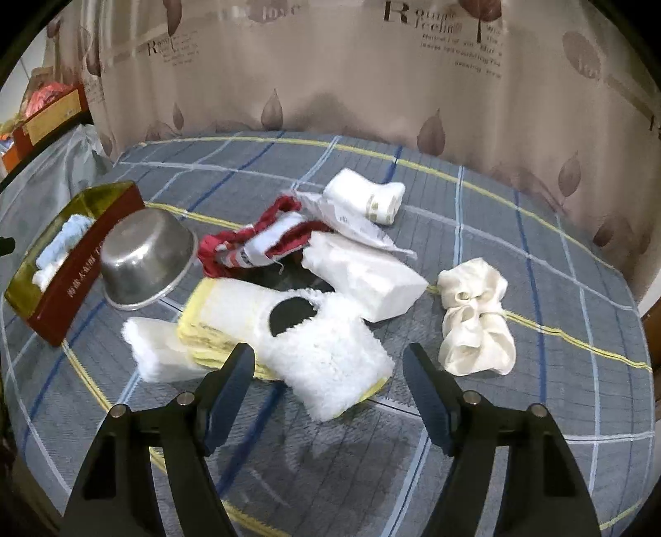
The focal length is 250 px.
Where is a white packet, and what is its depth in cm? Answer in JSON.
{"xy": [363, 277], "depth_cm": 15.6}
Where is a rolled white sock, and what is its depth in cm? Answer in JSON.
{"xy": [363, 198], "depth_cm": 25.5}
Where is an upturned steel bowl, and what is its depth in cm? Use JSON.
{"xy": [144, 260], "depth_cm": 18.3}
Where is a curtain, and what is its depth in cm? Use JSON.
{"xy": [372, 74], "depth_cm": 29.1}
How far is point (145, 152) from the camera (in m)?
0.440
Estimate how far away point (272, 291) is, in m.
0.165
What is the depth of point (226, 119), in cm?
42.5
